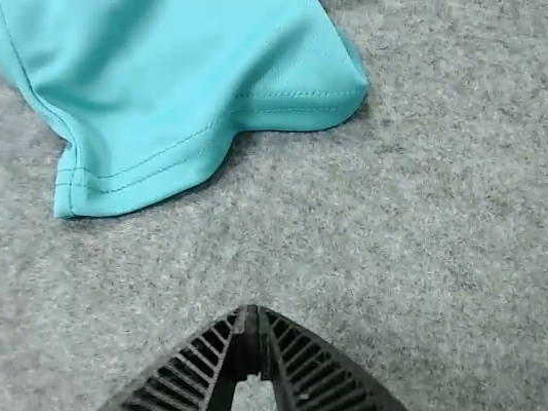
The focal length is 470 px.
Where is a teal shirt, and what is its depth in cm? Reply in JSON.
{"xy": [187, 82], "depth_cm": 19.4}
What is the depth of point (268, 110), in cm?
19.3
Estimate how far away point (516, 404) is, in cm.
15.4
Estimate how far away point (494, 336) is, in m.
0.162
